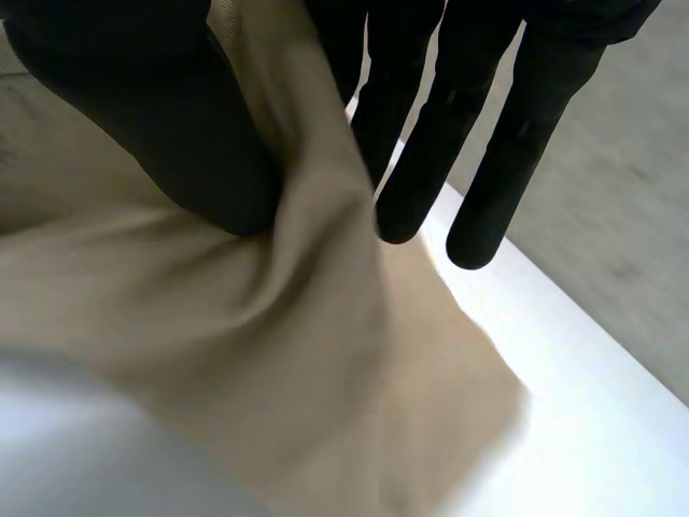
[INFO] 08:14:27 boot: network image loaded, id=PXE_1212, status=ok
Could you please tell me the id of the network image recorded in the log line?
The id of the network image is PXE_1212.
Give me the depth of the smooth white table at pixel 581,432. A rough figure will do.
Looks like 36 cm.
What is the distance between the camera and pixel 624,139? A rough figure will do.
I'd estimate 52 cm.
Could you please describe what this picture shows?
Black robotic fingers are holding a piece of tan fabric over a smooth white surface, with a grey floor-like area in the background.
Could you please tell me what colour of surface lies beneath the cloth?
A white surface
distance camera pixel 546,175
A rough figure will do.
Somewhere near 58 cm.
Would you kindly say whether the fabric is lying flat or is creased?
Creased
